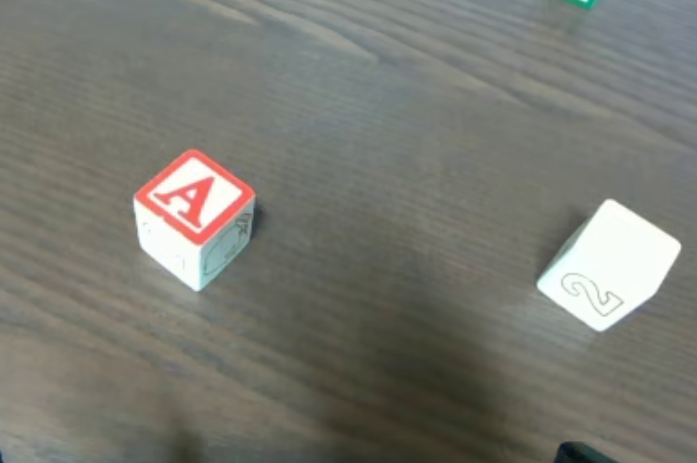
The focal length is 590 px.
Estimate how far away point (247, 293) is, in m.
0.21
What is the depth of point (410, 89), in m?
0.28
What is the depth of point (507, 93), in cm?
28.4
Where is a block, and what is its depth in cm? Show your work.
Location: (614, 261)
Edges: (575, 316), (643, 220)
Size in pixels = sqrt((643 - 575)^2 + (316 - 220)^2) = 118 px
Physical size: about 4.1 cm
Distance from the camera = focal length * physical size / size in pixels = 590 * 4.1 / 118 = 20.5 cm
